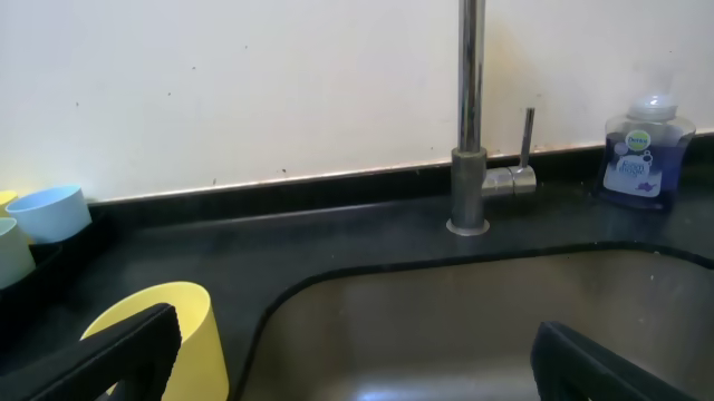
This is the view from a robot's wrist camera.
Would the camera flash's light be stronger by the time it reached the faucet located at (469, 111) than at the yellow cup located at (201, 359)? Answer: no
Measuring how far the yellow cup located at (201, 359) is from the faucet located at (469, 111), with the tape's end hooked on the yellow cup located at (201, 359), which way does the tape run across the photo: right or left? Answer: right
Suppose the yellow cup located at (201, 359) is pushed on its right side, camera view. Does it slide toward the faucet located at (469, 111)? Answer: no
Would a depth camera at this viewpoint give the blue soap bottle located at (646, 150) a greater depth reading than the yellow cup located at (201, 359)? Answer: yes
